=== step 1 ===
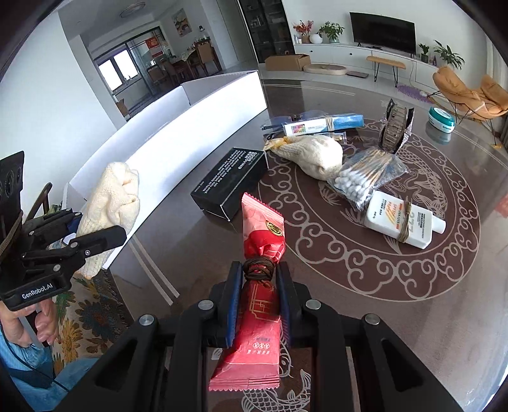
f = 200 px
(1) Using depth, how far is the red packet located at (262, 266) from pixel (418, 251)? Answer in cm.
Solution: 18.6 cm
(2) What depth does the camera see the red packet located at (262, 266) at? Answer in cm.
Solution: 11.0 cm
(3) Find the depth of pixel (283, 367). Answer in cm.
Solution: 13.9 cm
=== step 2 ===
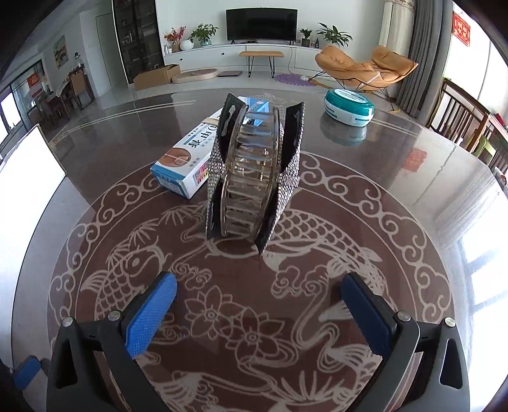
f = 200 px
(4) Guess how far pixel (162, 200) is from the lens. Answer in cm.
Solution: 15.3 cm
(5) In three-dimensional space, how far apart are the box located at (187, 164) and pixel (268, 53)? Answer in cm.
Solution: 231.6 cm
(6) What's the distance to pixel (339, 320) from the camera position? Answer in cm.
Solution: 10.1 cm
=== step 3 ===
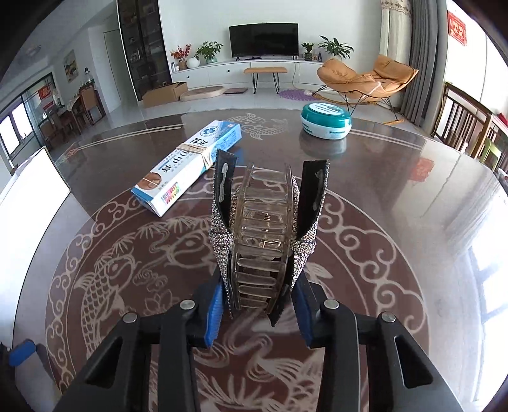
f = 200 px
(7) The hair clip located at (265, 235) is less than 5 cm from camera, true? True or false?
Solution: false
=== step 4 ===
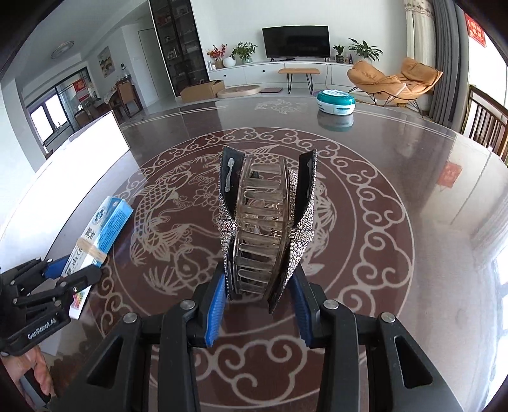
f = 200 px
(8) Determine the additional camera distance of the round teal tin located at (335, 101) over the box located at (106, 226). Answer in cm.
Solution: 12.3 cm
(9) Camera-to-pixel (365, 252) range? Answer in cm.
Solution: 13.3 cm
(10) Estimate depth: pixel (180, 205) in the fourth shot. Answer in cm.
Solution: 19.8 cm
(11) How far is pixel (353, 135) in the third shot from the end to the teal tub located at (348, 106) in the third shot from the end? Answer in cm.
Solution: 4.1 cm
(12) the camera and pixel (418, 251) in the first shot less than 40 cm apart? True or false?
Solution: true
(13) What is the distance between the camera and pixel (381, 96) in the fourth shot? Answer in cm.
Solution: 112.0 cm
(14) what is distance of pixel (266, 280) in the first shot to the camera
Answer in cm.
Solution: 10.6 cm
